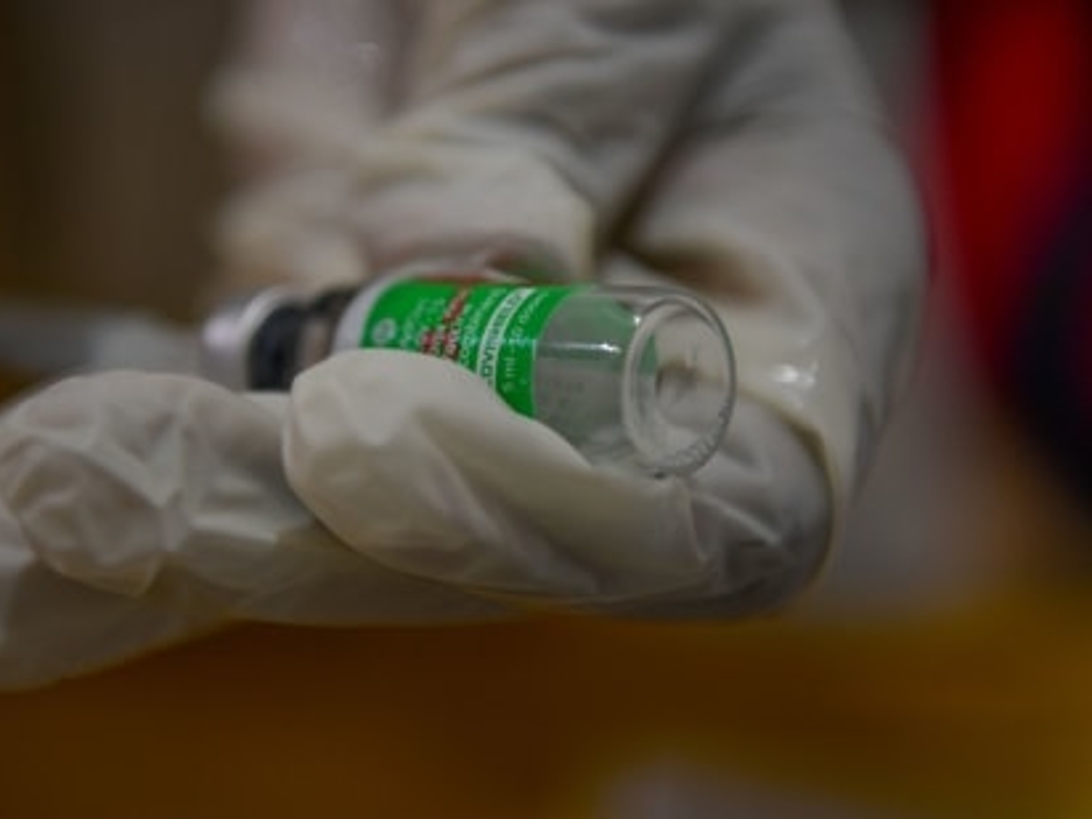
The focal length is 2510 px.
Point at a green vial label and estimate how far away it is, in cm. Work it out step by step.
Pixel: (470, 327)
Edge pixels: (369, 311), (536, 340)
Apparent size = √((536 − 369)² + (340 − 311)²) = 169 px
Real size ≈ 1.6 cm
Depth = focal length × real size ÷ apparent size = 2510 × 1.6 ÷ 169 = 23.8 cm
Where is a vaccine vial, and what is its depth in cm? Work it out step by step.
Pixel: (520, 351)
Edge pixels: (218, 314), (732, 382)
Apparent size = √((732 − 218)² + (382 − 314)²) = 518 px
Real size ≈ 4.7 cm
Depth = focal length × real size ÷ apparent size = 2510 × 4.7 ÷ 518 = 22.8 cm
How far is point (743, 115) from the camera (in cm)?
27.0
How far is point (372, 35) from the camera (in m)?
0.32
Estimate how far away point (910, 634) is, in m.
0.39
